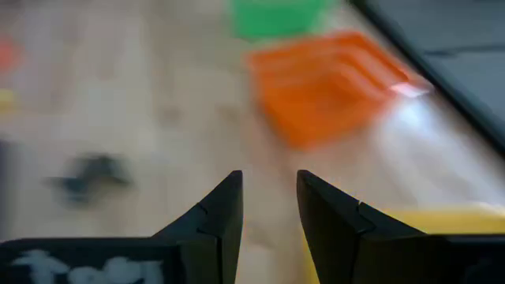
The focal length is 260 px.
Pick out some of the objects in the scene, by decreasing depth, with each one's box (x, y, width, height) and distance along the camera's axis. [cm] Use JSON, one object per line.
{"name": "orange plastic basket", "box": [249, 32, 172, 116], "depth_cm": 33.0}
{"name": "dark plastic object", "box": [350, 0, 155, 158], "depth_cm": 30.0}
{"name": "dark plastic object", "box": [58, 155, 71, 47], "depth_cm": 23.4}
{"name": "yellow object", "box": [304, 204, 201, 80], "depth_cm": 17.8}

